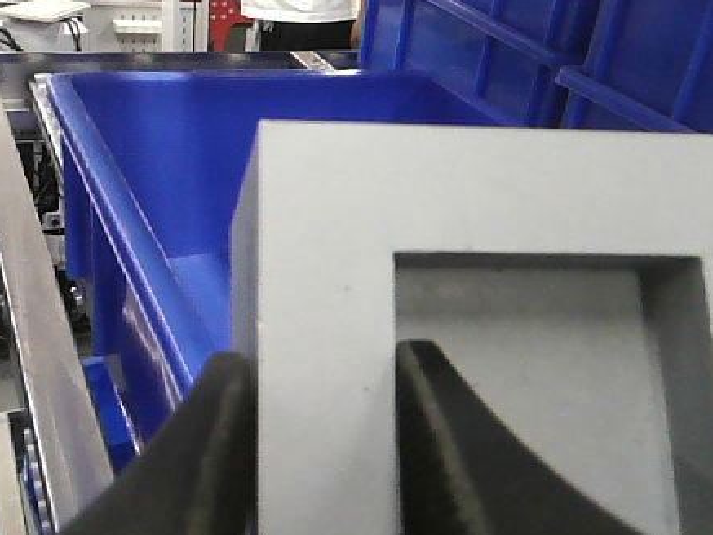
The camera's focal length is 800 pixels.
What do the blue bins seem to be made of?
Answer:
They seem to be made of plastic.
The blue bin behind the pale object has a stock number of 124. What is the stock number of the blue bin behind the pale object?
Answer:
It is 124.
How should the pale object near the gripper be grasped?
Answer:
Gently, by its solid edge.
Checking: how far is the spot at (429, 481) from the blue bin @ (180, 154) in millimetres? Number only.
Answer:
572
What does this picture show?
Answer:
A pale grey, box-like object with a rectangular recess is seen close up between dark gripper fingers, with blue bins behind it and part of a person in the background.
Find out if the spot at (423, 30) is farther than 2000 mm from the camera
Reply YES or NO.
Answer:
NO
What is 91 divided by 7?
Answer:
91 divided by 7 is 13.
